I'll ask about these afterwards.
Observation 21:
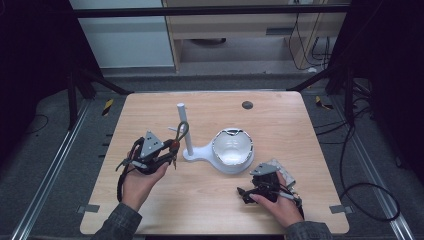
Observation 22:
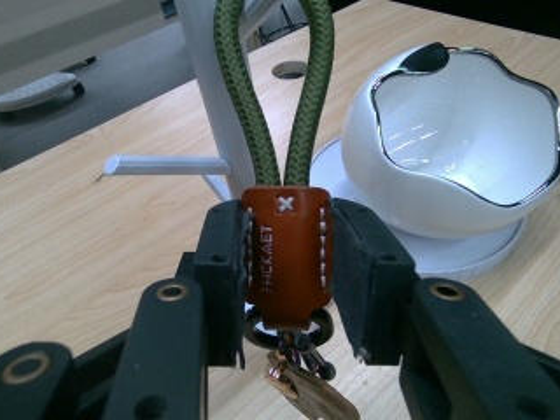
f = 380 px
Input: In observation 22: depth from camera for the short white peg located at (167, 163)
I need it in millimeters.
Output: 136
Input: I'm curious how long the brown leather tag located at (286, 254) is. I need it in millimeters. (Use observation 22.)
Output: 36
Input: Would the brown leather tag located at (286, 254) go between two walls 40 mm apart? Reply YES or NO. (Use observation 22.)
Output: YES
